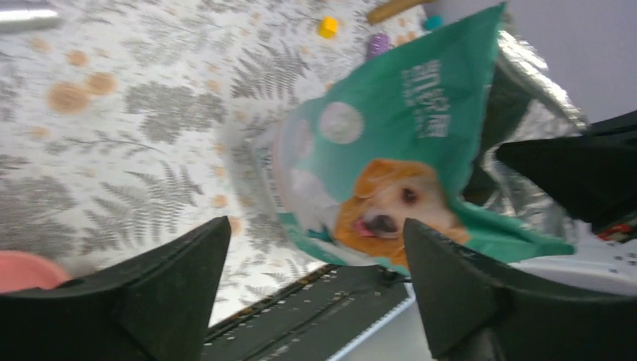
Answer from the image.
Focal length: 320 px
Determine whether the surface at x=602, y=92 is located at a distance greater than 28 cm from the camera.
yes
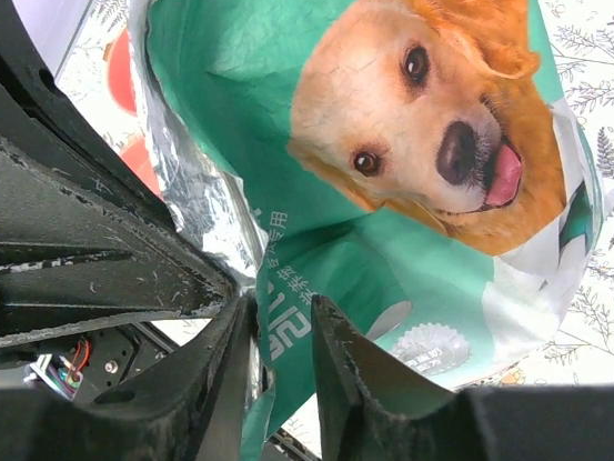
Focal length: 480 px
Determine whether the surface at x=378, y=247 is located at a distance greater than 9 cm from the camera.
yes
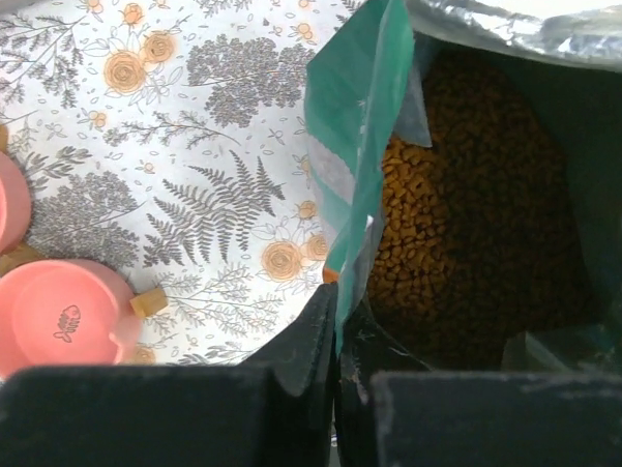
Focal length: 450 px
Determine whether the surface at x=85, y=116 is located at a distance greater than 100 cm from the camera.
no
